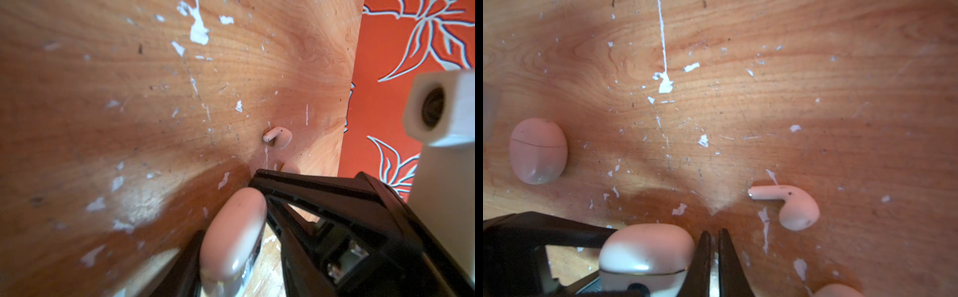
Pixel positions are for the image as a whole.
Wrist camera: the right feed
Query: fingers to the small white stemmed earbud seen at 791,206 how far
Options: 7 cm | 5 cm
Result: 5 cm
Query: fingers to the glossy white rounded plastic case seen at 647,247 how far
Options: 2 cm | 4 cm
Result: 4 cm
